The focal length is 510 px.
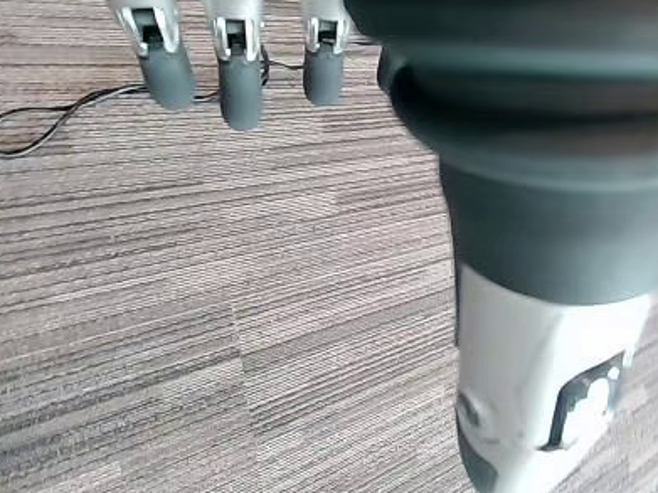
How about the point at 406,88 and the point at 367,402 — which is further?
the point at 367,402

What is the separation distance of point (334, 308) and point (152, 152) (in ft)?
1.046

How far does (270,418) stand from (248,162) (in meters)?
0.331

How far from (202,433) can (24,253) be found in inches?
11.31

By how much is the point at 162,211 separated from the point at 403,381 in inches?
16.77

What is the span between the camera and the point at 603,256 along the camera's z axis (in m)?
0.067

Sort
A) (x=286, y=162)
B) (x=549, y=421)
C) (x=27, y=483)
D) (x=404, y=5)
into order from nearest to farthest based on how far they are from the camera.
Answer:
1. (x=404, y=5)
2. (x=549, y=421)
3. (x=27, y=483)
4. (x=286, y=162)

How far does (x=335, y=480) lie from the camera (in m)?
0.703

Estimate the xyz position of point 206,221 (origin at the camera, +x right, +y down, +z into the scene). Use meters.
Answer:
(-0.154, -0.032, 0.628)

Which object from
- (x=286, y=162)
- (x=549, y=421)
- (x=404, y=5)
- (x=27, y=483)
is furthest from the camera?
(x=286, y=162)

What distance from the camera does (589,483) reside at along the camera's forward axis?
960mm

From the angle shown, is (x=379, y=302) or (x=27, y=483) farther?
(x=379, y=302)

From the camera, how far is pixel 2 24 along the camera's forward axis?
540 mm

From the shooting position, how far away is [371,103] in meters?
0.766

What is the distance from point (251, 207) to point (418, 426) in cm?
41.3

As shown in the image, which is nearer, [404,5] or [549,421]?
[404,5]

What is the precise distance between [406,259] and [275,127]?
11.27 inches

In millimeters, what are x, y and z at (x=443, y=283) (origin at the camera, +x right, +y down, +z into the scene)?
(183, 58, 820)

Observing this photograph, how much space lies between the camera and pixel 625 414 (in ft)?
3.379

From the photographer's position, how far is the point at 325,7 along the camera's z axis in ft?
0.443

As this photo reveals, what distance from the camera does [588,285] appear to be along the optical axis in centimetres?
6.9

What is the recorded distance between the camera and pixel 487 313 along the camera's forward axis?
0.076 m

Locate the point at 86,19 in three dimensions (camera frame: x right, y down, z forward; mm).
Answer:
(-292, -274, 589)
